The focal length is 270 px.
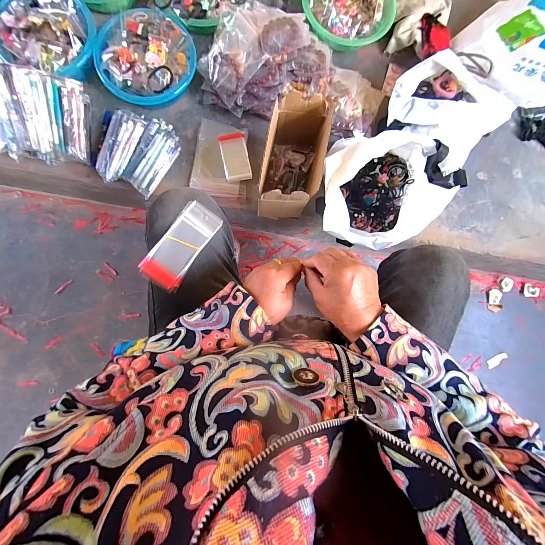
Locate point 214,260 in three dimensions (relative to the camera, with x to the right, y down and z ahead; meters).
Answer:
(-0.089, -0.019, 0.419)

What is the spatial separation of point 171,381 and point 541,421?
1291 mm

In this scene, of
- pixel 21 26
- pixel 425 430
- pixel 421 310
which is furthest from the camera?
pixel 21 26

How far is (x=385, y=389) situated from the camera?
0.746 ft

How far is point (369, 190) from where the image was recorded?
2.204 ft

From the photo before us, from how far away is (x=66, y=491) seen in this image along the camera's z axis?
15.7cm

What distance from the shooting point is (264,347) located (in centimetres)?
27.5

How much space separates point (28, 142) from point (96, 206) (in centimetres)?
28.3

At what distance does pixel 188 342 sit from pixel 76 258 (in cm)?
74.5

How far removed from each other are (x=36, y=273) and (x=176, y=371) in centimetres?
86.2

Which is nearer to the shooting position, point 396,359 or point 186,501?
point 186,501

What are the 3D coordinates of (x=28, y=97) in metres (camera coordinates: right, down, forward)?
(-0.494, -0.354, 0.549)

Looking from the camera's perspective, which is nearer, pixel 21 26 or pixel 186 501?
pixel 186 501

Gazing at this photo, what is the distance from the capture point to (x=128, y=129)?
2.058 ft

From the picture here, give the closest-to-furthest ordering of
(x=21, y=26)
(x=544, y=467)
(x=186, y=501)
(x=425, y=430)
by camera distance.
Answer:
(x=186, y=501), (x=425, y=430), (x=544, y=467), (x=21, y=26)

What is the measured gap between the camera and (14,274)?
0.813 metres

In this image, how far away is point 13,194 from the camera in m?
0.827

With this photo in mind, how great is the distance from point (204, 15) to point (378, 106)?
19.14 inches

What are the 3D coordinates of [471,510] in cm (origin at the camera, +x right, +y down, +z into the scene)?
(9.0, 10.7, 12.2)

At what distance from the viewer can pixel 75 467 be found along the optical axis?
6.63 inches

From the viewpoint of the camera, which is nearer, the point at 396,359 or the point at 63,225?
the point at 396,359

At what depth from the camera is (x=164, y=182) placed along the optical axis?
26.37 inches

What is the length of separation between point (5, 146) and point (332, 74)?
2.493 feet
